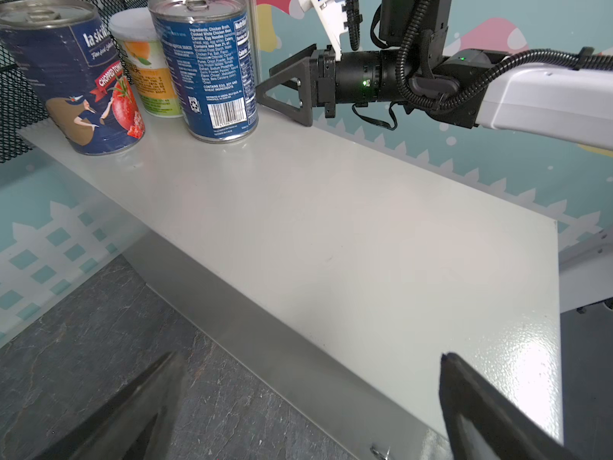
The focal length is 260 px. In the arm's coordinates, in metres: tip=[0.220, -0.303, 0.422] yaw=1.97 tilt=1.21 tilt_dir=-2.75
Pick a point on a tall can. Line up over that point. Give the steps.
Tall can: at (55, 37)
Spot straight below the gripper: (304, 405)
Offset right in the picture: about -0.197 m
Offset up in the picture: about 0.208 m
Picture right, in the arm's axes = (cos(yaw), sin(yaw)) = (cos(1.97), sin(1.97)) = (-0.389, 0.921)
Picture up, in the arm's axes = (-sin(yaw), cos(yaw)) = (-0.921, -0.389)
Move = offset right * picture right + offset up * picture up = -0.197 * (-0.389, 0.921) + 0.208 * (-0.921, -0.389) = (-0.115, -0.262) m
Target = tip + move = (0.220, -0.303) + (-0.115, -0.262) = (0.105, -0.565) m
Distance to move = sqrt((-0.115)^2 + (-0.262)^2) = 0.286 m
Lined up before the move (within 0.02 m)? 0.286 >= 0.02, so no
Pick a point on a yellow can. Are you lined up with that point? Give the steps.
Yellow can: at (129, 24)
Spot straight below the gripper: (304, 405)
Offset right in the picture: about -0.182 m
Offset up in the picture: about 0.291 m
Picture right, in the arm's axes = (cos(yaw), sin(yaw)) = (cos(1.97), sin(1.97)) = (-0.389, 0.921)
Picture up, in the arm's axes = (-sin(yaw), cos(yaw)) = (-0.921, -0.389)
Move = offset right * picture right + offset up * picture up = -0.182 * (-0.389, 0.921) + 0.291 * (-0.921, -0.389) = (-0.197, -0.281) m
Target = tip + move = (0.220, -0.303) + (-0.197, -0.281) = (0.023, -0.584) m
Distance to move = sqrt((-0.197)^2 + (-0.281)^2) = 0.343 m
Lined up (within 0.02 m)? 0.343 >= 0.02, so no
